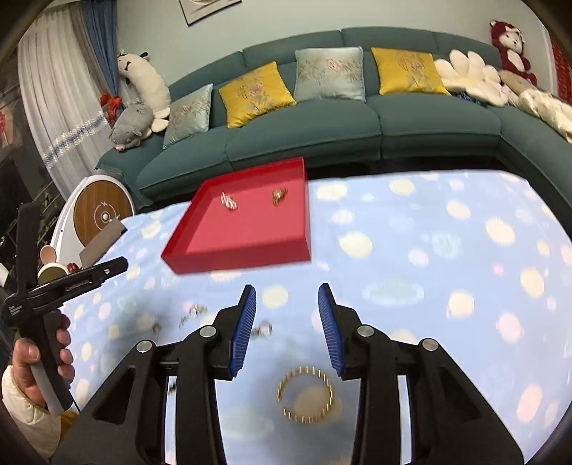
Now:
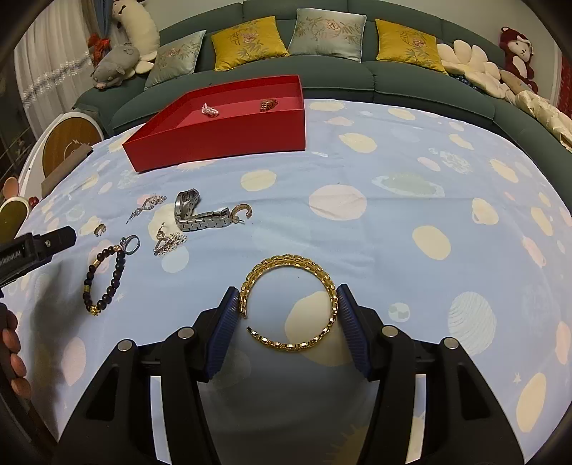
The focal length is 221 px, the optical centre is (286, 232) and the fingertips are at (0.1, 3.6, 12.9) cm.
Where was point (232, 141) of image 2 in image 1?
[252, 260]
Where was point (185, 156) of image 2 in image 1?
[215, 268]
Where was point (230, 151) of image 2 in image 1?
[251, 265]
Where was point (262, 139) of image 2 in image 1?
[275, 255]
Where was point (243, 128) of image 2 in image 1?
[258, 253]
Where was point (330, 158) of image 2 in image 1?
[330, 271]
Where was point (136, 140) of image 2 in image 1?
[172, 254]
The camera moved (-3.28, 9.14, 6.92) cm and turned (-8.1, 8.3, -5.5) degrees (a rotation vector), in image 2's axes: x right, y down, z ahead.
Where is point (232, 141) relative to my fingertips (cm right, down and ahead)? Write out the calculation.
Same point in image 1: (252, 260)
Lens distortion: too large to triangulate
Depth ≈ 22.6 cm
Right of the camera ≈ -6.0 cm
Down from the camera ≈ -10.1 cm
From the fingertips = (right, down, depth) − fingertips = (-6.0, -10.1, 22.6) − (0.1, 3.6, 12.9) = (-6.1, -13.7, 9.7) cm
Between the fingers? no
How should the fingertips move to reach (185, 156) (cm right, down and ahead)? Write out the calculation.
Same point in image 1: (215, 268)
Lens distortion: too large to triangulate
Depth ≈ 24.0 cm
Right of the camera ≈ -12.4 cm
Down from the camera ≈ -9.3 cm
From the fingertips = (right, down, depth) − fingertips = (-12.4, -9.3, 24.0) − (0.1, 3.6, 12.9) = (-12.5, -12.9, 11.1) cm
Between the fingers? no
